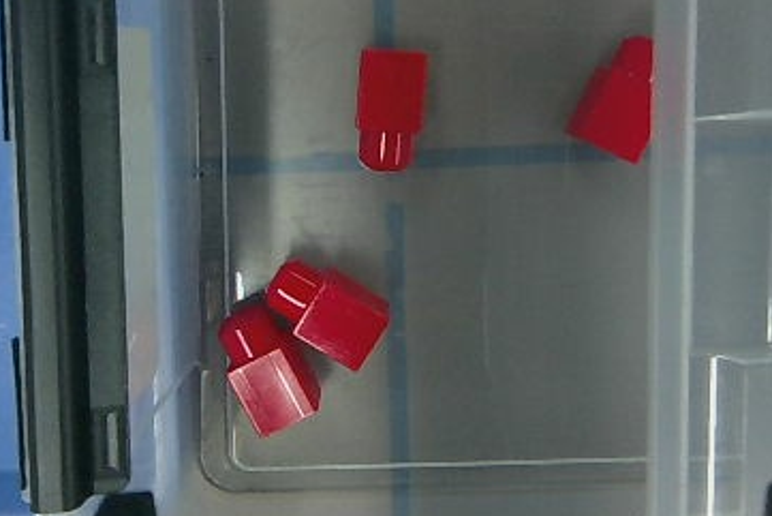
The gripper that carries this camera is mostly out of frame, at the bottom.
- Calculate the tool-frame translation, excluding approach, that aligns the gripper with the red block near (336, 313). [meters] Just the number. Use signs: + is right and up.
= [-0.032, -0.054]
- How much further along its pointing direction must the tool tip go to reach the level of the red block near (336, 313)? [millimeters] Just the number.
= 311
